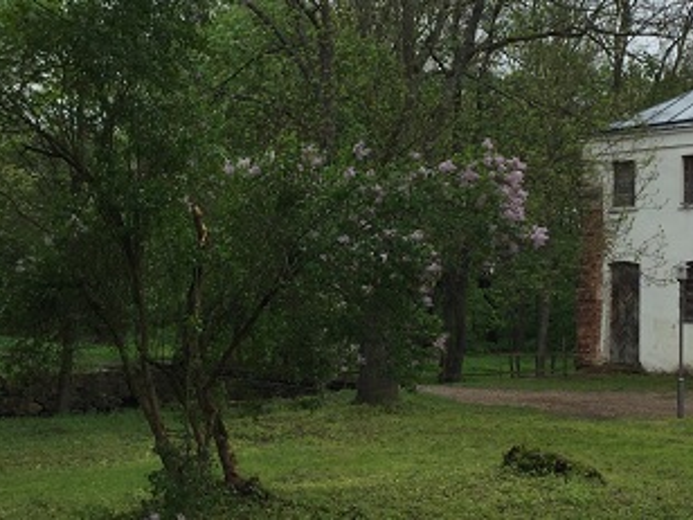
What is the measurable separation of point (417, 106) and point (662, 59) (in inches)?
699

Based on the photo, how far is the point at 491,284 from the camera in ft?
98.5

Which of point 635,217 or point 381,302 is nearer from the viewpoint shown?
point 381,302

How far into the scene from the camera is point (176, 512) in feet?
32.6

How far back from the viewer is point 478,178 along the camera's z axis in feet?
38.8

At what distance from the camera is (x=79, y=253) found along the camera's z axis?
10.0 metres

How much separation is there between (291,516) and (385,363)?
132cm

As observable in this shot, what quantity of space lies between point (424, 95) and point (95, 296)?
11371 mm

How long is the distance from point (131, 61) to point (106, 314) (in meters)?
1.78

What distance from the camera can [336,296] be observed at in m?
10.3

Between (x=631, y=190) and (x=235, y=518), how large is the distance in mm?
22162

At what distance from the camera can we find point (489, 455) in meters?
15.0

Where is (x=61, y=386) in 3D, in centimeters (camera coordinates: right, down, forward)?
(-504, 224, 2636)

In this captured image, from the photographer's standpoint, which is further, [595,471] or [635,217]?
[635,217]

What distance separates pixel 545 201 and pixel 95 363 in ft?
39.6

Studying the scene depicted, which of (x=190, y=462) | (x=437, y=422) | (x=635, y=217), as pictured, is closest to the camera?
(x=190, y=462)

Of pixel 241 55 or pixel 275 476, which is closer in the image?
pixel 275 476

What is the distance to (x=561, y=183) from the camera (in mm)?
23447

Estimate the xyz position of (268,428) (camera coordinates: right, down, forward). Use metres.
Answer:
(-0.99, 2.16, 18.83)

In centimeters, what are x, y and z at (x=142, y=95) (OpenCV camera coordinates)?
(-137, -111, 995)

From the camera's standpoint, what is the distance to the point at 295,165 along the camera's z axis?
10578 millimetres

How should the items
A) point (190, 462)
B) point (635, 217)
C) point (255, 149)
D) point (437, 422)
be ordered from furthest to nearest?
point (635, 217) > point (437, 422) > point (255, 149) > point (190, 462)

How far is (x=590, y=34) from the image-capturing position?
2284cm
